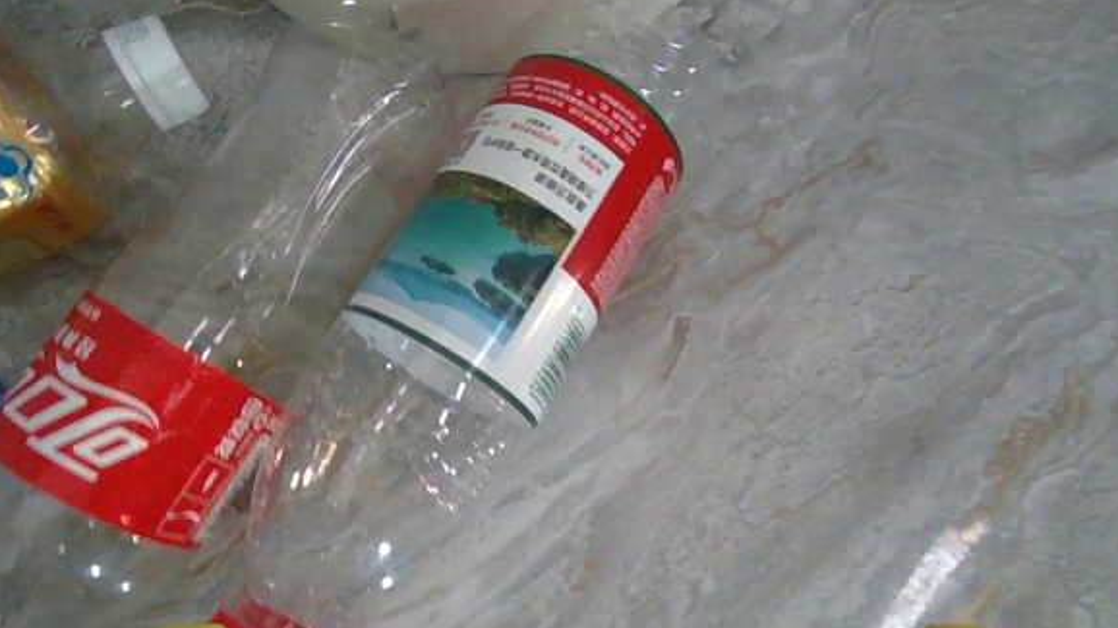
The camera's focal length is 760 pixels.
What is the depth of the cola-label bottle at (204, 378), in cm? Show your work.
Real size ≈ 5.6 cm
Edge pixels: (90, 292), (272, 429)
Size in pixels = √((272 − 90)² + (429 − 292)²) = 228 px
Distance = focal length × real size ÷ size in pixels = 760 × 5.6 ÷ 228 = 18.7 cm
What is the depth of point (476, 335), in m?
0.19
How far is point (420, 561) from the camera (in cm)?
23.8
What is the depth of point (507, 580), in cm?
23.9
